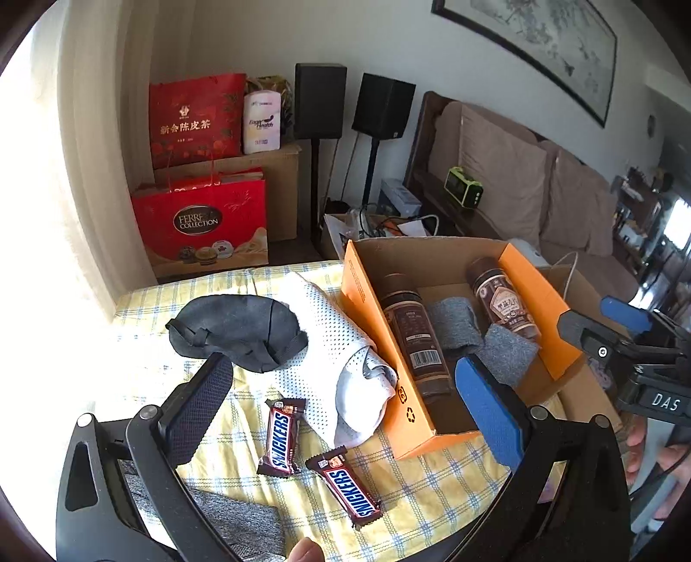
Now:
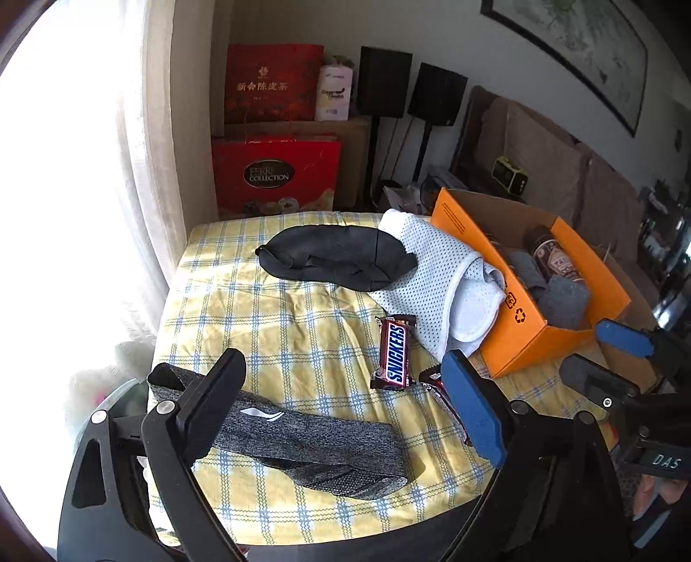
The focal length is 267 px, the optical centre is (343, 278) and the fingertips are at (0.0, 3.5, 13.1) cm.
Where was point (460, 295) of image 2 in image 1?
[345, 386]
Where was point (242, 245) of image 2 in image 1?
[157, 317]
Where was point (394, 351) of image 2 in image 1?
[277, 441]
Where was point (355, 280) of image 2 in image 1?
[247, 361]
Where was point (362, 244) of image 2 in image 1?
[257, 318]
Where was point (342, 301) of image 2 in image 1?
[239, 381]
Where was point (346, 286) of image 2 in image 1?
[241, 366]
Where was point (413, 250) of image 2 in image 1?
[305, 327]
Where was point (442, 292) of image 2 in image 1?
[325, 382]
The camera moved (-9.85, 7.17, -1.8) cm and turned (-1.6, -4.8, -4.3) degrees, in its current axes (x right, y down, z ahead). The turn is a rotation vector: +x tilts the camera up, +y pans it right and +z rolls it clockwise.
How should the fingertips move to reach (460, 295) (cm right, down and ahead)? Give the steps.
In image 1: (345, 386)
Lens distortion: too large to triangulate
Depth by eye ~ 24.1 cm
Right of the camera ~ 11.4 cm
Down from the camera ~ 1.7 cm
Offset = (right, down, depth) - fingertips = (11.4, 1.7, 24.1) - (0.0, 3.5, 13.1) = (11.4, -1.8, 11.0) cm
If I closed now, would that point be between the fingertips? no
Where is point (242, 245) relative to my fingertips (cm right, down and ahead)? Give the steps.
In image 1: (157, 317)
Lens distortion: too large to triangulate
Depth by eye ~ 34.1 cm
Right of the camera ~ -13.6 cm
Down from the camera ~ -4.5 cm
Offset = (right, down, depth) - fingertips = (-13.6, -4.5, 34.1) - (0.0, 3.5, 13.1) = (-13.6, -8.0, 21.0) cm
If I closed now, would that point be between the fingertips? no
